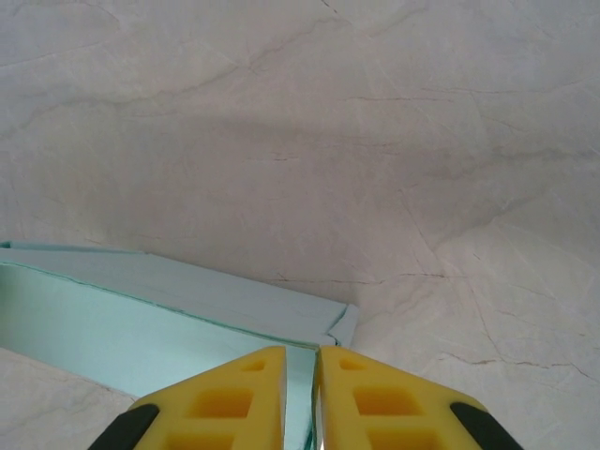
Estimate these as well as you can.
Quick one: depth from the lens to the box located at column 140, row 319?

~138 mm

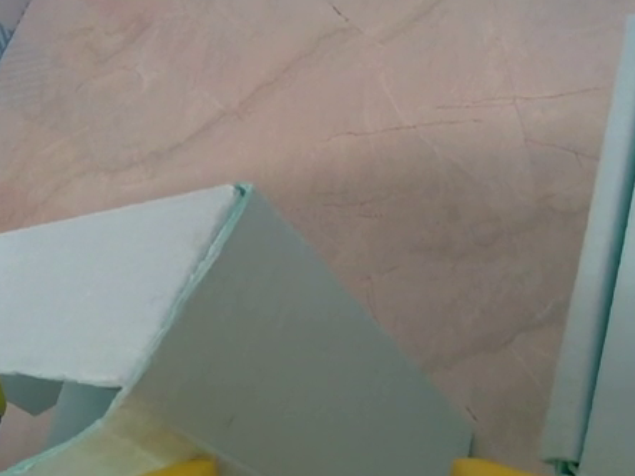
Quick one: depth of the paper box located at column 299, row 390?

~101 mm

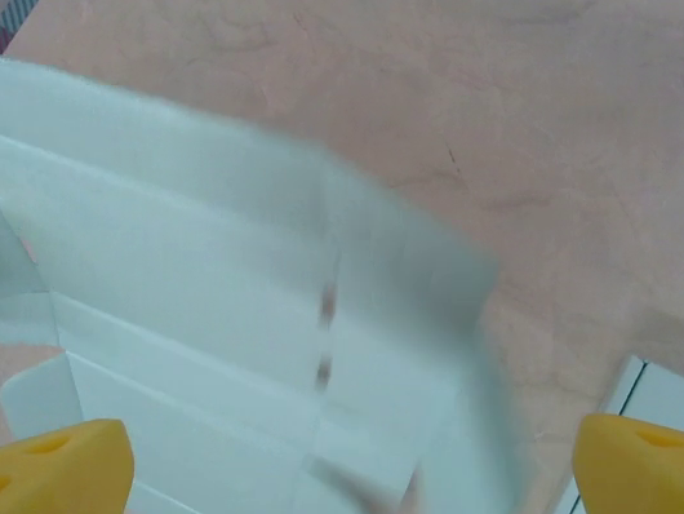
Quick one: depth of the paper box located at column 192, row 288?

~189 mm

